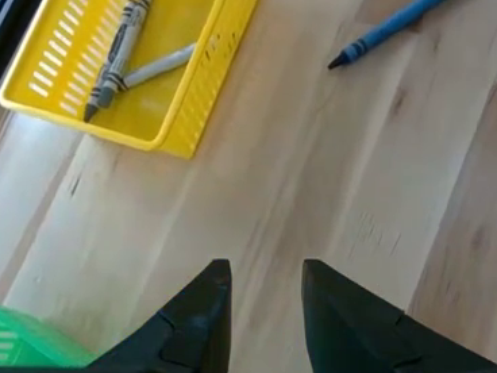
### If a robot sorting these two by position mixed up its rule and ordered them left-to-right instead of right-to-left, which comes first, the blue crayon seen at (404, 14) or the grey crayon seen at (115, 69)?
the grey crayon

### On a round trip from its current spot to the blue crayon seen at (404, 14) and back, does the gripper's return leg head left in the camera view?
yes

